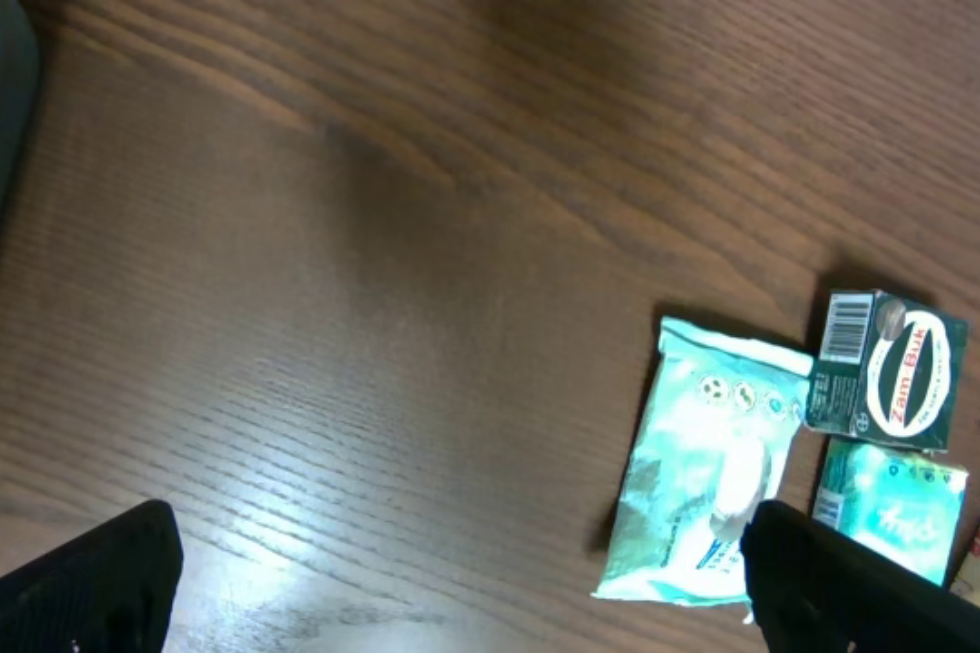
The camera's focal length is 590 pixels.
### Would lining up on the barcode at x=848, y=314 mean heading right? (Y/N)
Y

### Q: lateral offset of the pale green packet at x=728, y=396 from the end effector's fingertips. (Unit: centimeters)
11.4 cm right

